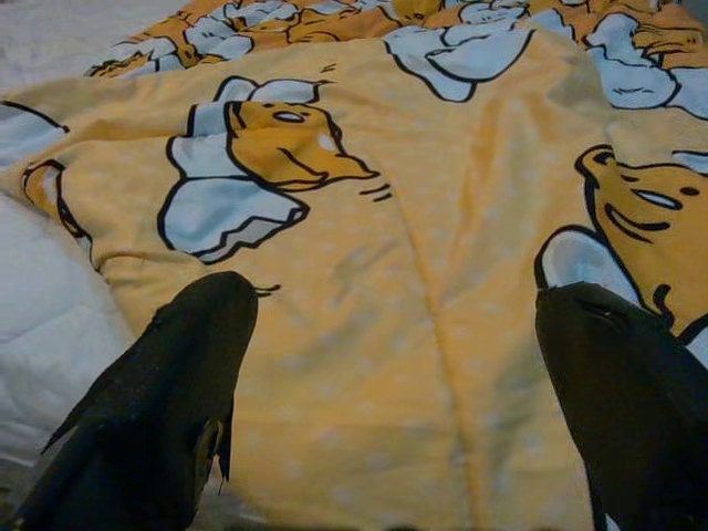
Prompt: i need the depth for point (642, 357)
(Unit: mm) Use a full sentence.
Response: Point (642, 357) lies at roughly 69 mm from the camera.

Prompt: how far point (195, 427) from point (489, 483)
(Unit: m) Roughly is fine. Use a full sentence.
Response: The distance separating point (195, 427) and point (489, 483) is roughly 0.22 m.

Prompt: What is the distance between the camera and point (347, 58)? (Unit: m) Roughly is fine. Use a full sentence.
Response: Looking through the camera, point (347, 58) is about 0.55 m away.

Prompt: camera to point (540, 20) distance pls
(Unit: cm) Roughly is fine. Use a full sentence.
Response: From the viewpoint of this photo, point (540, 20) is 65 cm away.

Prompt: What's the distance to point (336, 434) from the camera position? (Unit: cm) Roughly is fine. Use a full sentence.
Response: The depth of point (336, 434) is 27 cm.

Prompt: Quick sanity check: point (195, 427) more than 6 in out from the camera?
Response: no

